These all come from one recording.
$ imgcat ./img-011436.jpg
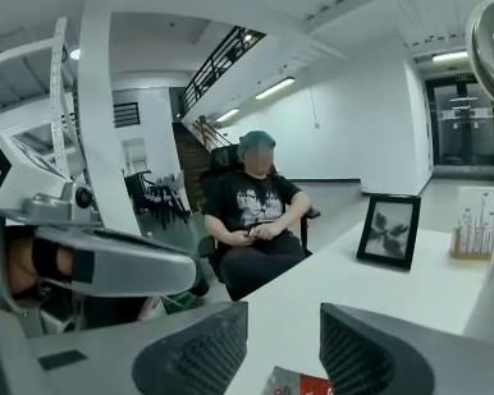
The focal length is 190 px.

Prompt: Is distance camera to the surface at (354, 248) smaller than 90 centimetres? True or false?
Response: true

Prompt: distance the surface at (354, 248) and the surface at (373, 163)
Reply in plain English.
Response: The distance is about 335 centimetres.

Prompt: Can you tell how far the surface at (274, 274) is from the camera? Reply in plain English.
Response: The surface at (274, 274) sits about 60 centimetres away.

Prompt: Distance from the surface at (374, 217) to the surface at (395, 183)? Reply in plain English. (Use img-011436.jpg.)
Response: About 329 centimetres apart.

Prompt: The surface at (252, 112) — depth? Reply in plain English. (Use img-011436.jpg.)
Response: It's about 533 centimetres away.

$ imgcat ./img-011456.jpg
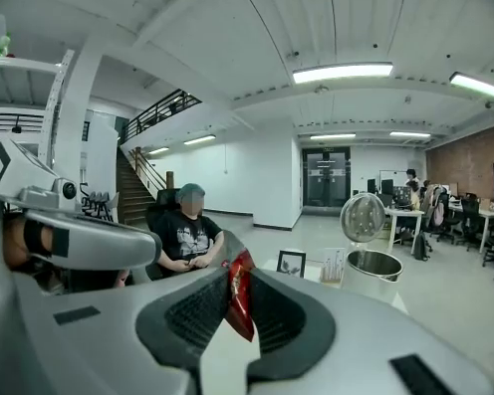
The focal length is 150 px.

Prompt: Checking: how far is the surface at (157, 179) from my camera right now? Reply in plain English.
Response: Depth: 402 centimetres.

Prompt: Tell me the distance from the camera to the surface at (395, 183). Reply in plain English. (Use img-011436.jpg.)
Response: 273 centimetres or so.

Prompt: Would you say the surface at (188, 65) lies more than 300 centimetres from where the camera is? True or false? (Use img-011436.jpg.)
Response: true

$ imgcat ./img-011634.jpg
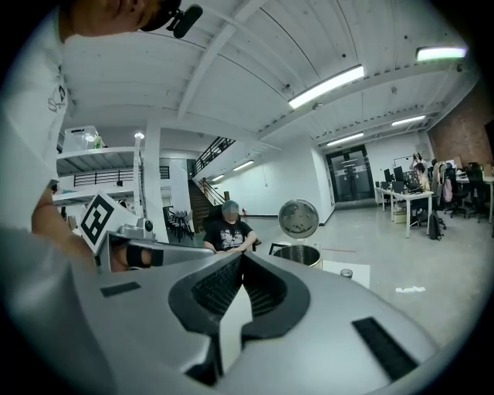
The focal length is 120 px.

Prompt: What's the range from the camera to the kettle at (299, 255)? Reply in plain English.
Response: 33 centimetres.

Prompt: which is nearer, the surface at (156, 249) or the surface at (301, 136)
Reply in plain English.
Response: That's the surface at (156, 249).

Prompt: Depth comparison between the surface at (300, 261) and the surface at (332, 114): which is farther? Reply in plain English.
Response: Probably the surface at (332, 114).

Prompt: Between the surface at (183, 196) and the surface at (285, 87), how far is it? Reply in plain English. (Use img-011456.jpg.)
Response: Around 249 centimetres, point to point.

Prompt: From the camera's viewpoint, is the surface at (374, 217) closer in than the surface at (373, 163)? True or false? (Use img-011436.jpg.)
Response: true

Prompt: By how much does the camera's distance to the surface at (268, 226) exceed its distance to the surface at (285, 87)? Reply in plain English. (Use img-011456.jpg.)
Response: The surface at (268, 226) is 168 centimetres farther back.

